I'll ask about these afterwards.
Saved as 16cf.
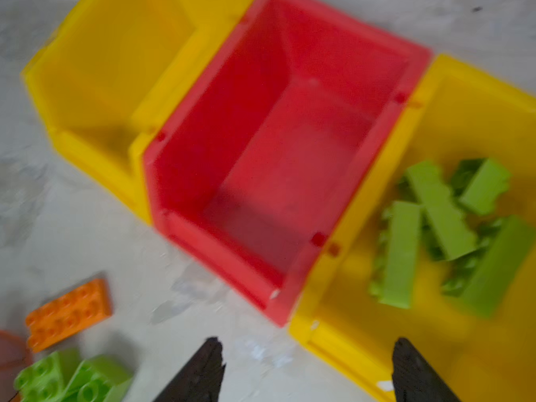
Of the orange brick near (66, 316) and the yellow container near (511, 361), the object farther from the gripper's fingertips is the orange brick.
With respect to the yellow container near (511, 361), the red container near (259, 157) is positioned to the left in the frame.
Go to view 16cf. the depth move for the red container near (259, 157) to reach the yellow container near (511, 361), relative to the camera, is closer
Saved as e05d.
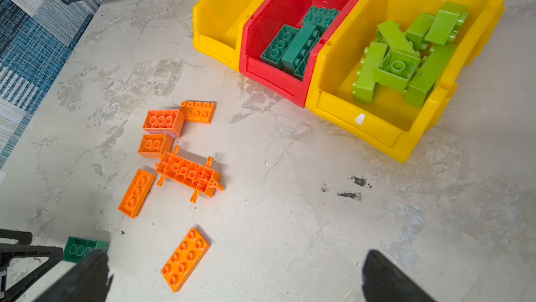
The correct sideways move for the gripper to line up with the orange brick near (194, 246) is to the left.
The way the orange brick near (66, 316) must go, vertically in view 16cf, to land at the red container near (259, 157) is up.
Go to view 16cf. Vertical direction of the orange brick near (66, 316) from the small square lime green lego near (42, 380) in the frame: up
